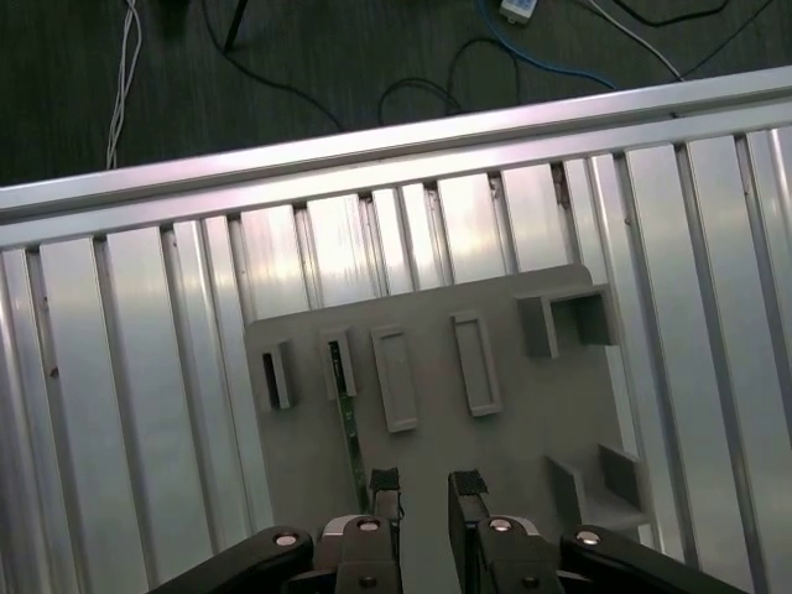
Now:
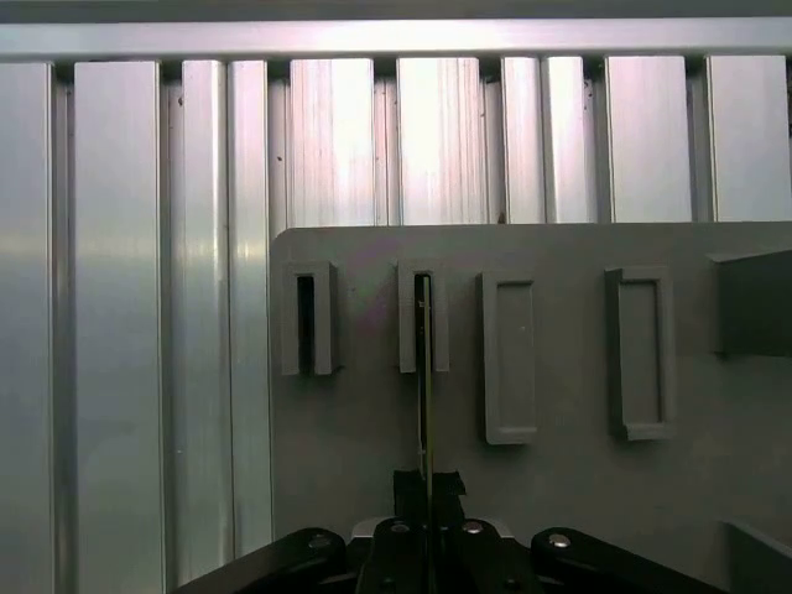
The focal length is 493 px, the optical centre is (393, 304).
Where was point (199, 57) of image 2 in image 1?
[183, 220]
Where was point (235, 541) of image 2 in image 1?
[250, 514]
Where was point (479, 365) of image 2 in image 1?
[380, 385]
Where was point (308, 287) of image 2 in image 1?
[269, 359]
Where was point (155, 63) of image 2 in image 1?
[156, 227]
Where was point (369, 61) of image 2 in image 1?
[289, 206]
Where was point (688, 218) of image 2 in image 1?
[501, 273]
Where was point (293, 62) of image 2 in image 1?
[242, 213]
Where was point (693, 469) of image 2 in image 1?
[521, 428]
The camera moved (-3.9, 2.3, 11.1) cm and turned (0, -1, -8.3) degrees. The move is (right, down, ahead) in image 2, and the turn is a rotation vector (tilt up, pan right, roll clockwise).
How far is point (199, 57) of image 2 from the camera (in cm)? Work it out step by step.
Same point in image 1: (183, 220)
Lens distortion: small
Without the rotation = (183, 220) rotated by (0, 1, 8.3) degrees = (207, 192)
Parallax in y = 192 - 57 = 135 px
Pixels from centre = 192 - 304 = -112 px
Depth = (focal length × move down - pixels from centre × move ahead) / parallax = (493 × 2.3 - (-112) × 11.1) / 135 = (1133.9 - (-1243.2)) / 135 = 2377.1 / 135 = 17.6 cm
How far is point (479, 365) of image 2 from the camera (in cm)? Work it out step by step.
Same point in image 1: (380, 385)
Lens distortion: small
Without the rotation = (380, 385) rotated by (0, 1, 8.3) degrees = (377, 383)
Parallax in x = 377 - 479 = -102 px
Pixels from centre = 377 - 393 = -16 px
Depth = (focal length × move right - pixels from centre × move ahead) / parallax = (493 × (-3.9) - (-16) × 11.1) / (-102) = (-1922.7 - (-177.6)) / (-102) = -1745.1 / (-102) = 17.1 cm
